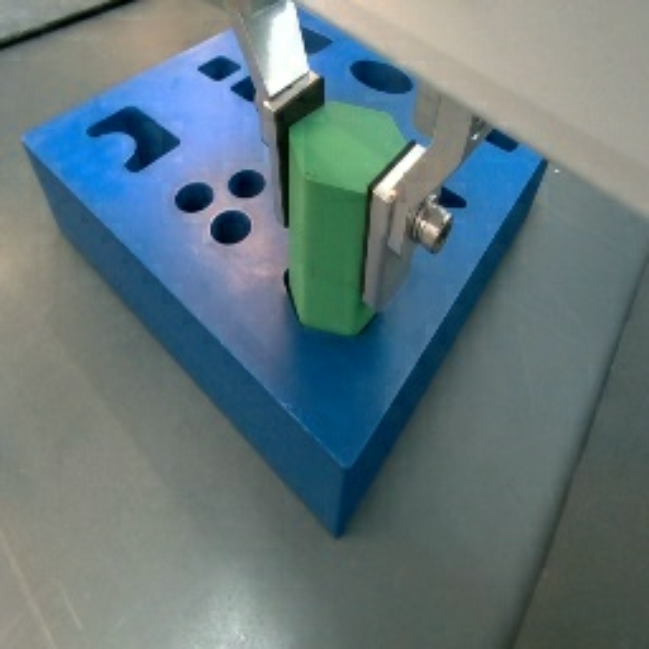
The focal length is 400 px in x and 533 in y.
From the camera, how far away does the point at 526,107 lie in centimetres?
6.6

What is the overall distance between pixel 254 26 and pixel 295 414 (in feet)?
0.308

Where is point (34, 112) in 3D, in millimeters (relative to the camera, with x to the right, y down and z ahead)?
(-237, -133, 328)

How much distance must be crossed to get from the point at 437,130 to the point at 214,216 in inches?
4.88

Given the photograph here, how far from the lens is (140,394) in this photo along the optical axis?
197 millimetres

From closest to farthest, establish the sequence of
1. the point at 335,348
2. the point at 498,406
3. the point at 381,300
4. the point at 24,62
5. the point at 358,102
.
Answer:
the point at 381,300 < the point at 335,348 < the point at 498,406 < the point at 358,102 < the point at 24,62

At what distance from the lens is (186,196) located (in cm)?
20.6

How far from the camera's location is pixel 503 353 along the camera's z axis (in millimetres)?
217

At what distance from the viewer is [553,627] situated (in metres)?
0.138

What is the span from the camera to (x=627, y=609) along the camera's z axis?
0.129 meters

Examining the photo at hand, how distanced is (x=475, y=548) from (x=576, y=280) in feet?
0.516

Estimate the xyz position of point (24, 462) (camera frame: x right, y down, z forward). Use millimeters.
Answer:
(-133, 47, 178)

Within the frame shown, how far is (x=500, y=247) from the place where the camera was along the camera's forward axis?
0.747 feet

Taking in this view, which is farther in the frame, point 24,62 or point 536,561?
point 24,62

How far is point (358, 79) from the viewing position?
0.291m

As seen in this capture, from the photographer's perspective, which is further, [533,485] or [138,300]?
[138,300]

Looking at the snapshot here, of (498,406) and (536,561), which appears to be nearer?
(536,561)

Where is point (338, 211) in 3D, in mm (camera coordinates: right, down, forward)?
(7, -26, 123)

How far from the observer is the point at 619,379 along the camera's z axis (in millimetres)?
193

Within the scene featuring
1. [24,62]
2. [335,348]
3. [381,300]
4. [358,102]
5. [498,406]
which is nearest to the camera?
[381,300]

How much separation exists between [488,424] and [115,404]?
0.184m

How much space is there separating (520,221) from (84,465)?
0.899 ft

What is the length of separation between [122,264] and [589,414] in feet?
0.792
